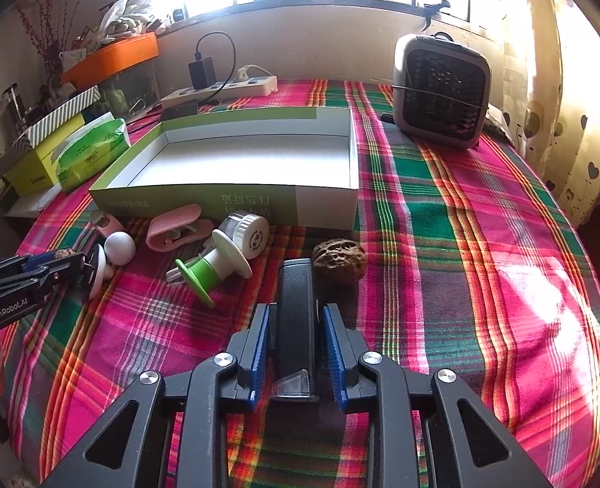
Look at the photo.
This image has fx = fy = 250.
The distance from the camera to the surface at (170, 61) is 0.46 metres.
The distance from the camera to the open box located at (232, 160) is 0.24 metres.
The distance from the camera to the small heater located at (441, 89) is 0.20 metres.
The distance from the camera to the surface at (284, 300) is 0.11 metres.
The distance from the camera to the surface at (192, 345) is 0.12 metres.
